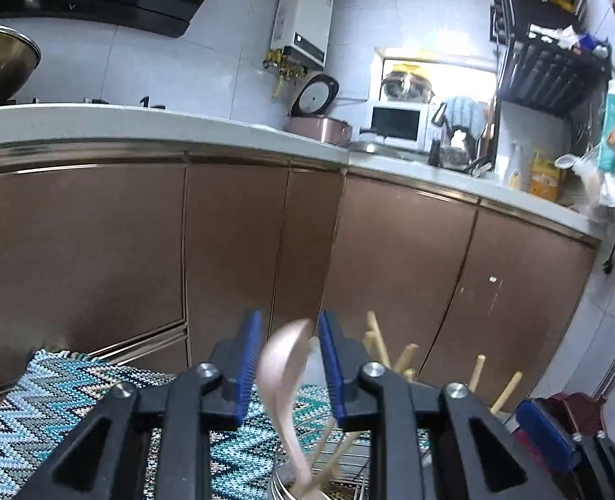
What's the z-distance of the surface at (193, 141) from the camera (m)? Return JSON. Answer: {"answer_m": 0.395}
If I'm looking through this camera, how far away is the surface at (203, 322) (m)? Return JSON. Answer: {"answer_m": 0.546}
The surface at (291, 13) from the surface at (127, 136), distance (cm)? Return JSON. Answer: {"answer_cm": 121.0}
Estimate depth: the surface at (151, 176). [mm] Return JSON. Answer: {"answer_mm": 359}
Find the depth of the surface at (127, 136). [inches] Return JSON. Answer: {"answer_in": 11.7}
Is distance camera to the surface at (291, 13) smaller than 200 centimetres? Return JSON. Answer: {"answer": true}
